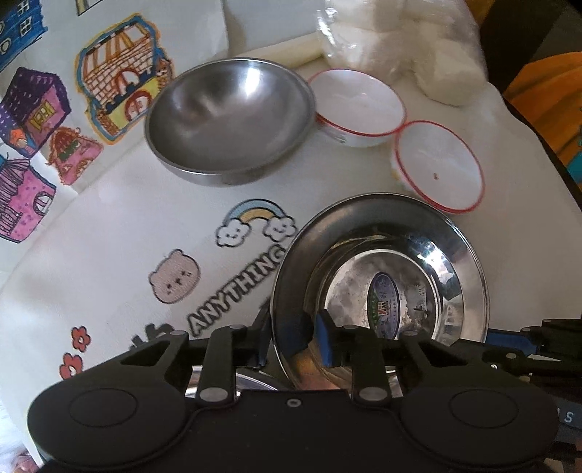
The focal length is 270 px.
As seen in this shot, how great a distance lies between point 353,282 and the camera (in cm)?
17.4

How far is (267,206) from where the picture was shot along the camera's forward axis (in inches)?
8.05

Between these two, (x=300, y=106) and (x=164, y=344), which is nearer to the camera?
(x=164, y=344)

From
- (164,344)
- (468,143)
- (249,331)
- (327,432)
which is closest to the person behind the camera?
(327,432)

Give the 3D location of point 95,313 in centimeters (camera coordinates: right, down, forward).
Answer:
(-15.5, 5.1, 16.7)

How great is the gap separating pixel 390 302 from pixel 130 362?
0.516 ft

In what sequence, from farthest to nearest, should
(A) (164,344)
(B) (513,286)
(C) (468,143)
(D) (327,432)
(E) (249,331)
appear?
(C) (468,143) > (B) (513,286) > (E) (249,331) > (A) (164,344) > (D) (327,432)

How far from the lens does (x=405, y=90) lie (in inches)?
10.33

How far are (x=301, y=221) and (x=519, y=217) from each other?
250 millimetres

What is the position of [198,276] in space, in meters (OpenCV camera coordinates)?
(-0.068, 0.020, 0.184)

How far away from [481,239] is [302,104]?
0.198 meters

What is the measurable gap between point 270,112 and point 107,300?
0.193 m

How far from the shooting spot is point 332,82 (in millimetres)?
218

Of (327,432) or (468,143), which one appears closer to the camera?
(327,432)

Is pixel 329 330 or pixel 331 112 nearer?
pixel 329 330

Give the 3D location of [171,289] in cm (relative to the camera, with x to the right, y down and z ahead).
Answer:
(-8.8, 2.9, 18.0)

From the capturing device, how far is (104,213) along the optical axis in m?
0.191

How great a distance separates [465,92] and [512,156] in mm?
109

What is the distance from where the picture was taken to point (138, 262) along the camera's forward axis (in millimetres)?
183

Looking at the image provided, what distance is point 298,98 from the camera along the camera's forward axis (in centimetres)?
18.4

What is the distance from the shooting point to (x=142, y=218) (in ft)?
0.633

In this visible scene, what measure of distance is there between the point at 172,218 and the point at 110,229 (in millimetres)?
59

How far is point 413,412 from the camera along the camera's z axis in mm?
49
